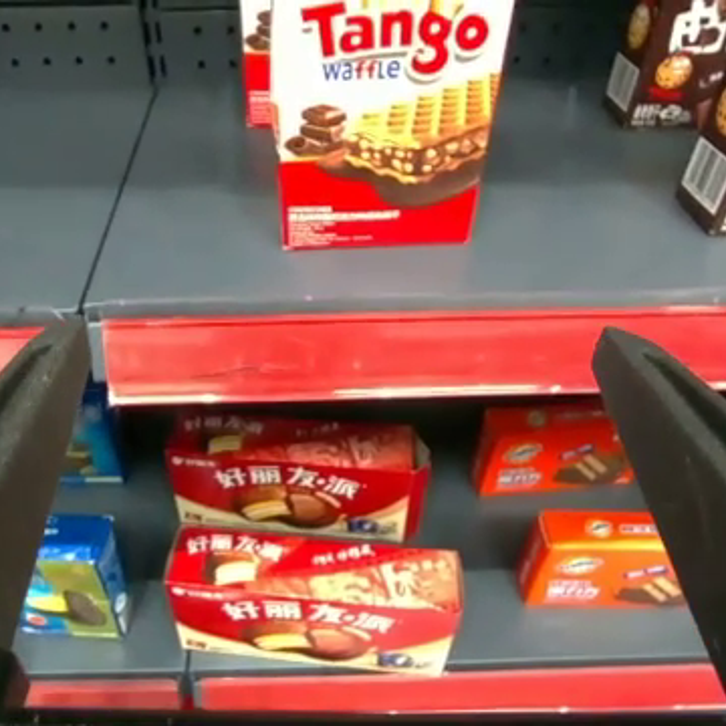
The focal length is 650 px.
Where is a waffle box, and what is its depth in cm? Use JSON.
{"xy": [277, 595], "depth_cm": 50.4}
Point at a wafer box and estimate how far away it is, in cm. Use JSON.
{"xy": [595, 561], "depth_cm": 55.7}
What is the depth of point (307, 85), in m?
0.297
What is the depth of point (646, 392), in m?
0.106
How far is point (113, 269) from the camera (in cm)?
32.8
